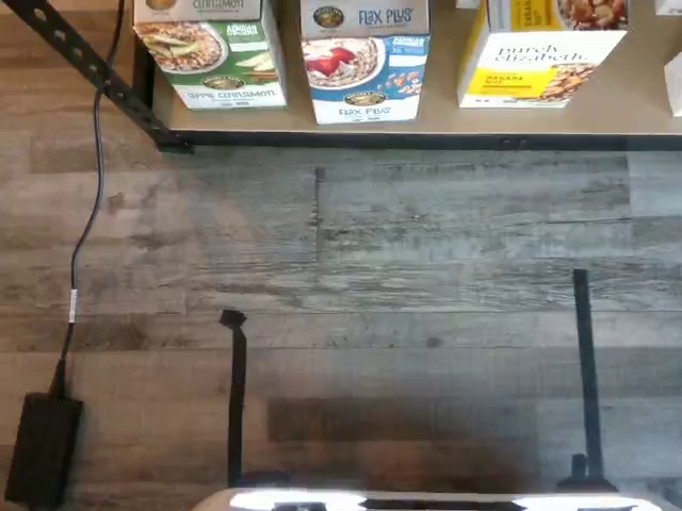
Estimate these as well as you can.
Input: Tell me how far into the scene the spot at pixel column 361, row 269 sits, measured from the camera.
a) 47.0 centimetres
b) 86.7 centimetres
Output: b
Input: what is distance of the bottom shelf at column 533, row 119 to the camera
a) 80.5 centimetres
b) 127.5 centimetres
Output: a
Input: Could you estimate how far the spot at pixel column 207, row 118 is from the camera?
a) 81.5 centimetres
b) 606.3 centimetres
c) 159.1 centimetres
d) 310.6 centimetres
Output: a
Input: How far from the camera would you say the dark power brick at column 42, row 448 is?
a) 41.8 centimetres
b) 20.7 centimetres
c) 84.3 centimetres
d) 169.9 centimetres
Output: c
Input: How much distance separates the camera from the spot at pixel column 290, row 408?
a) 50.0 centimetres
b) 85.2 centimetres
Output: b
